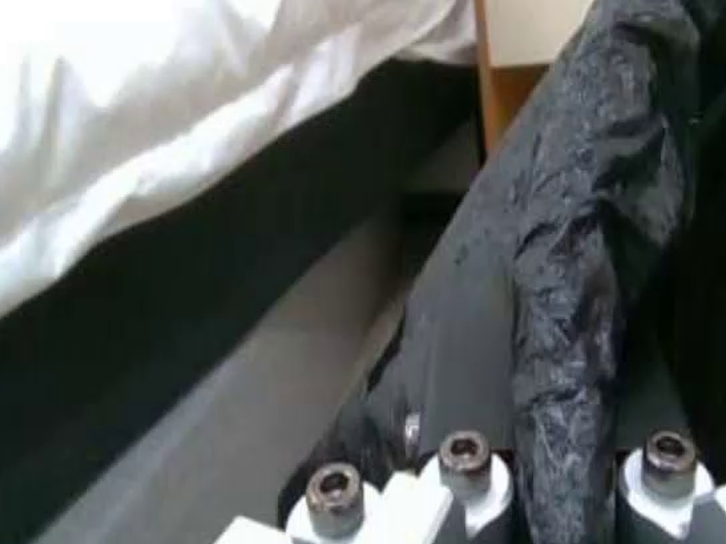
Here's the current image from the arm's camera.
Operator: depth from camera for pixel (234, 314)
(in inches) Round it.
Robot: approximately 22 in
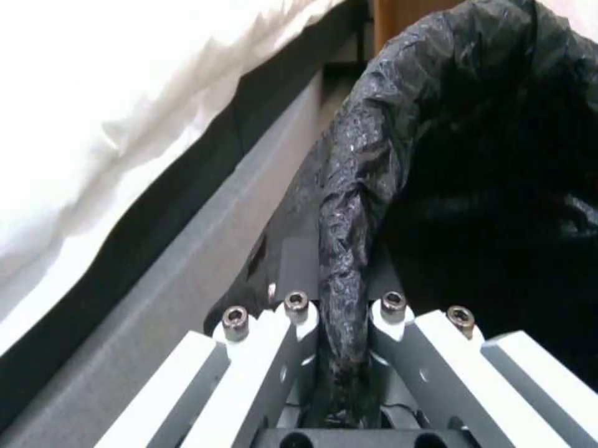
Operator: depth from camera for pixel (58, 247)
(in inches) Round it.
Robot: approximately 9 in
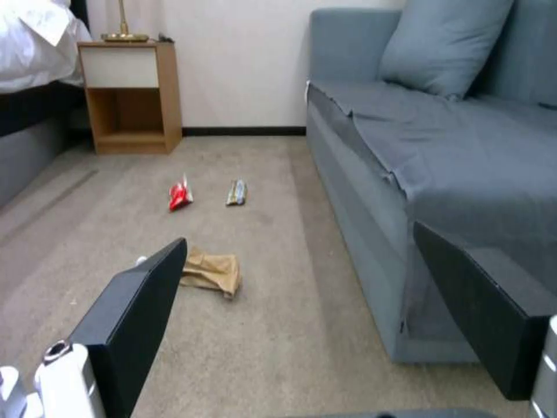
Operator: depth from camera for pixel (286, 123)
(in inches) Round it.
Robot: approximately 75 in
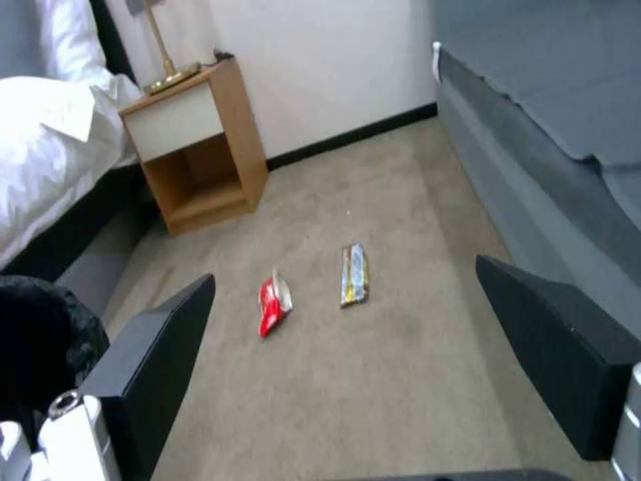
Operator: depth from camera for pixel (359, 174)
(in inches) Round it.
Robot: approximately 52 in
